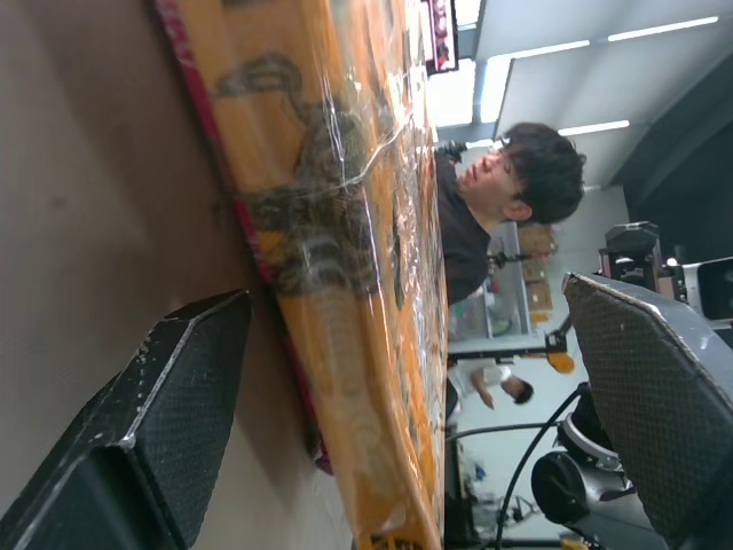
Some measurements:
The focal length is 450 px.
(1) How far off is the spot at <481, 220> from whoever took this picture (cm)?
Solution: around 99.4cm
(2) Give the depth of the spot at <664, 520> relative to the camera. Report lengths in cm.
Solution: around 6.8cm
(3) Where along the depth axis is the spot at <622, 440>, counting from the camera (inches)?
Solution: around 3.1in
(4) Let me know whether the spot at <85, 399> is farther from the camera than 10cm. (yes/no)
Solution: no
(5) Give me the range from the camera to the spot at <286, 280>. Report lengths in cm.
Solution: around 8.8cm
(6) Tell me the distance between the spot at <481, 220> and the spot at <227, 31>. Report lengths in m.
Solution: around 0.968m
